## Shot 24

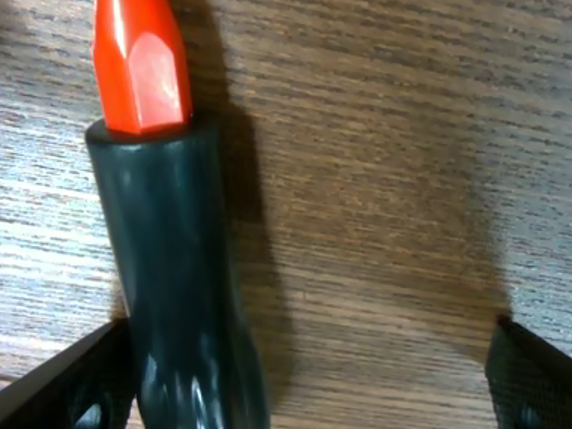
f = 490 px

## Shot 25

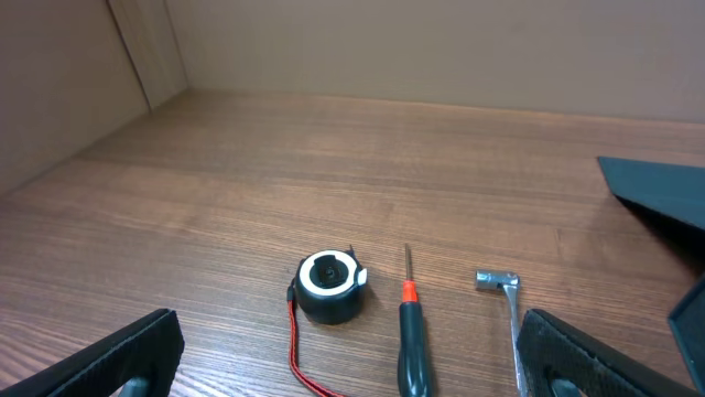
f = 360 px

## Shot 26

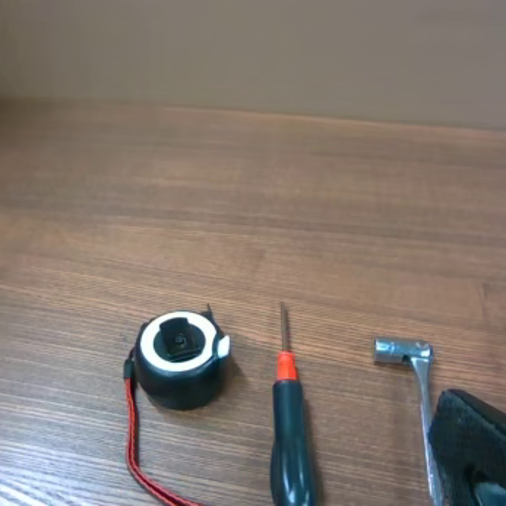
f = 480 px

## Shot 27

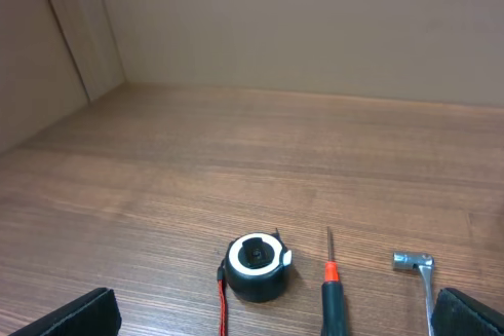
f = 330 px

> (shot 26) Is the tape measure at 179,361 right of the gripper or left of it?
Hmm, left.
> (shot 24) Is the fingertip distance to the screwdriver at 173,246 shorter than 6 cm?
Yes
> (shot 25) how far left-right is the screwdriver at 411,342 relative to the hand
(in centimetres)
Estimate: 3.9 cm right.
